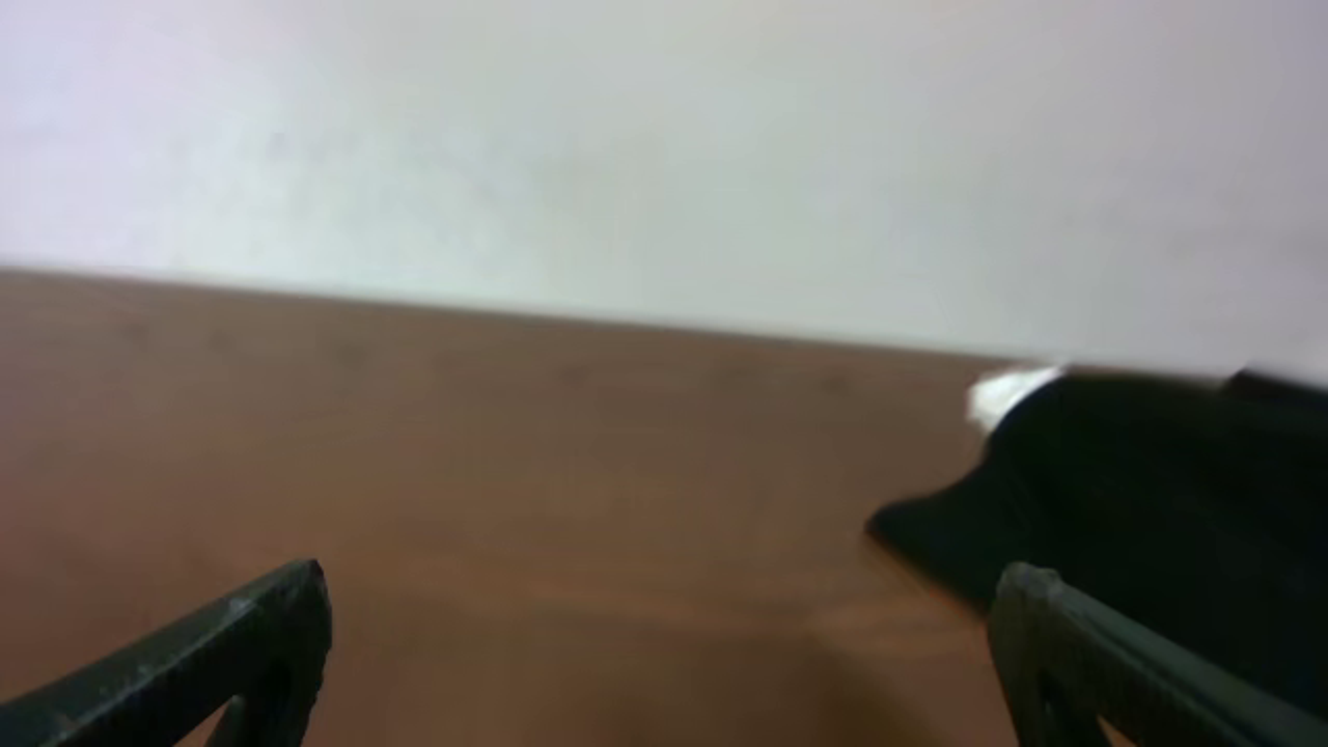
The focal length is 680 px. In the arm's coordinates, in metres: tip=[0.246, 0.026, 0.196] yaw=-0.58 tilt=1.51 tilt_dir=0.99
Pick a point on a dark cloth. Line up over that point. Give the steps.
Dark cloth: at (1146, 486)
Going straight down, the gripper lands: below the image
Error right in the image ≈ 0.296 m
Error up in the image ≈ 0.261 m
Image right, in the arm's axes = (cos(yaw), sin(yaw)) = (cos(-0.58), sin(-0.58)) = (0.836, -0.548)
Image up, in the arm's axes = (-sin(yaw), cos(yaw)) = (0.548, 0.836)
Move = error right * image right + error up * image up = 0.296 * (0.836, -0.548) + 0.261 * (0.548, 0.836) = (0.390, 0.056) m
Goal = tip + move = (0.246, 0.026) + (0.390, 0.056) = (0.636, 0.082) m
Length of the move = sqrt(0.390^2 + 0.056^2) = 0.394 m
Already lined up (within 0.02 m)? 0.394 >= 0.02, so no
